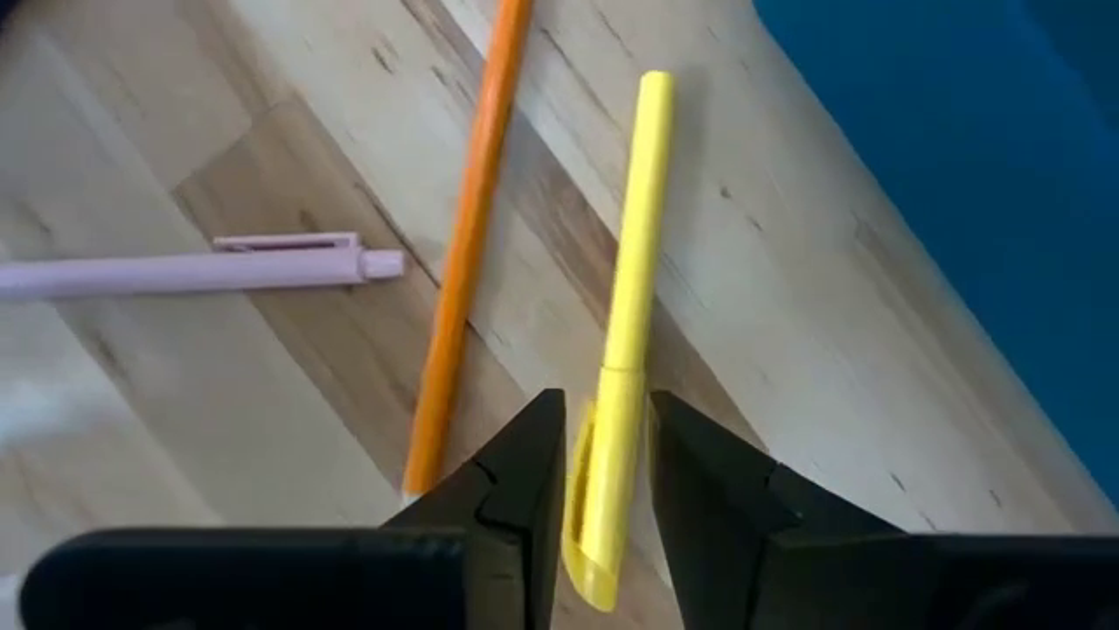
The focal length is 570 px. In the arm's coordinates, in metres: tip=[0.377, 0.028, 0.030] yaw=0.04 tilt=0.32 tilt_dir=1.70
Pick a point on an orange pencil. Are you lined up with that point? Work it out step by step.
Orange pencil: pixel (472, 245)
Where the gripper would land: (607, 391)
Error right in the image ≈ -0.035 m
Error up in the image ≈ 0.037 m
Image right, in the arm's axes = (cos(yaw), sin(yaw)) = (cos(0.04), sin(0.04)) = (0.999, 0.040)
Image up, in the arm's axes = (-sin(yaw), cos(yaw)) = (-0.040, 0.999)
Move = error right × image right + error up × image up = -0.035 × (0.999, 0.040) + 0.037 × (-0.040, 0.999) = (-0.036, 0.036) m
New position = tip + move = (0.377, 0.028) + (-0.036, 0.036) = (0.341, 0.064) m
Distance to move = √((-0.036)² + 0.036²) = 0.051 m
Lined up (within 0.02 m)? 0.051 ≥ 0.02, so no
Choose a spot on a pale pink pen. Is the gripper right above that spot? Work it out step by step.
Pale pink pen: pixel (193, 272)
Where the gripper would land: (607, 391)
Error right in the image ≈ -0.107 m
Error up in the image ≈ 0.031 m
Image right, in the arm's axes = (cos(yaw), sin(yaw)) = (cos(0.04), sin(0.04)) = (0.999, 0.040)
Image up, in the arm's axes = (-sin(yaw), cos(yaw)) = (-0.040, 0.999)
Move = error right × image right + error up × image up = -0.107 × (0.999, 0.040) + 0.031 × (-0.040, 0.999) = (-0.108, 0.027) m
New position = tip + move = (0.377, 0.028) + (-0.108, 0.027) = (0.269, 0.055) m
Distance to move = √((-0.108)² + 0.027²) = 0.111 m
Lined up (within 0.02 m)? 0.111 ≥ 0.02, so no
